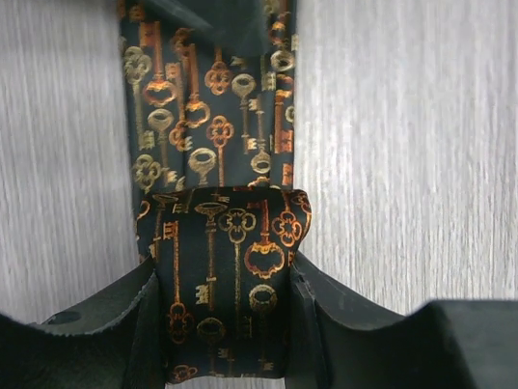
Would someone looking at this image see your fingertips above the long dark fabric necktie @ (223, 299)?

yes

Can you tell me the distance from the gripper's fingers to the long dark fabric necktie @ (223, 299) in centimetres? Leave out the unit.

5

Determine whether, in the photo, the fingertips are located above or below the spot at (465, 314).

above

